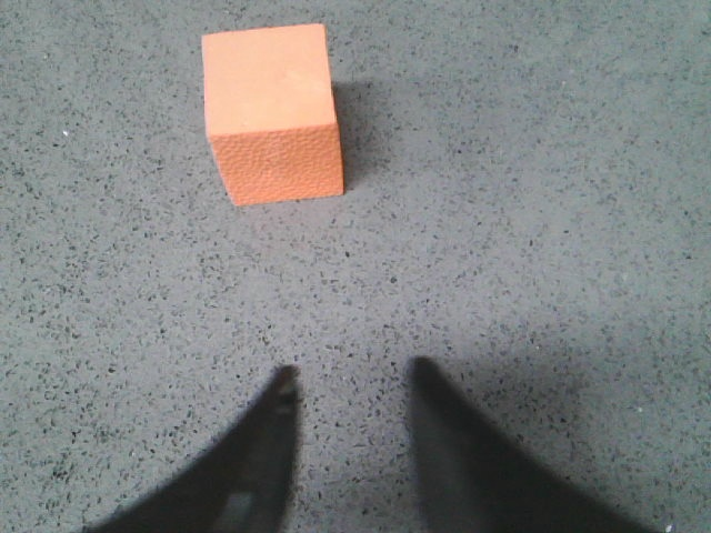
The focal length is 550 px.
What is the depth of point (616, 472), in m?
0.23
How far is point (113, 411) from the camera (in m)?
0.24
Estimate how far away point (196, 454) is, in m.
0.23
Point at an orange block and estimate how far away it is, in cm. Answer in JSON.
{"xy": [270, 111], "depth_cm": 24.4}
